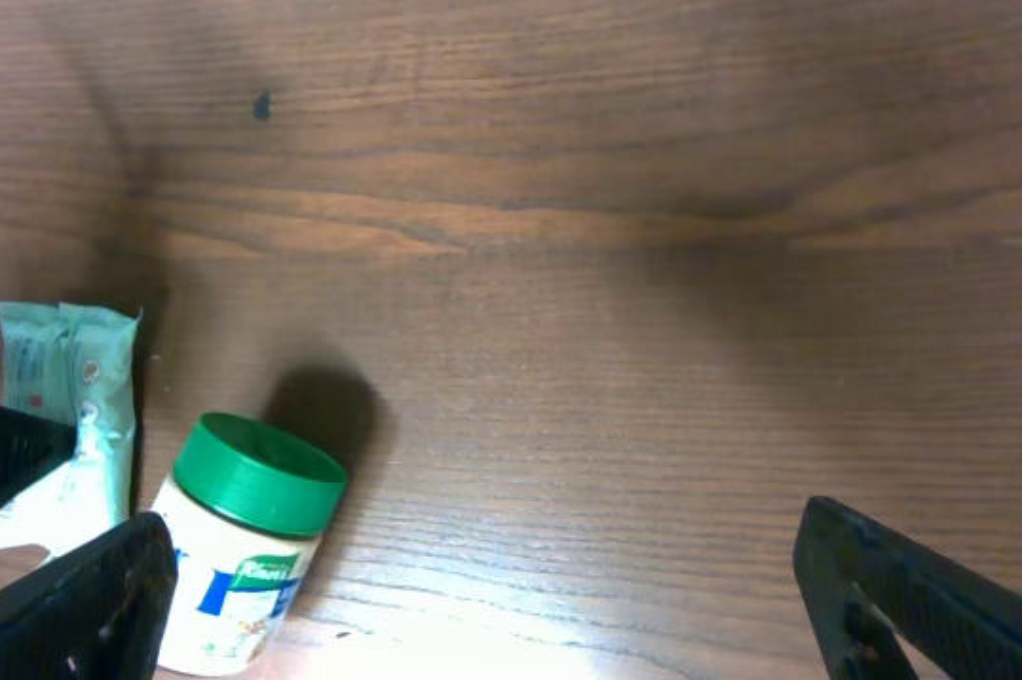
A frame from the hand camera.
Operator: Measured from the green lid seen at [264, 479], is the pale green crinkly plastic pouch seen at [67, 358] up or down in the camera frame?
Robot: up
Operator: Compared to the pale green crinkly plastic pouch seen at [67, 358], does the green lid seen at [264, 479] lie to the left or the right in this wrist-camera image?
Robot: right
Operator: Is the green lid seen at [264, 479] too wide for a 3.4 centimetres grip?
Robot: yes
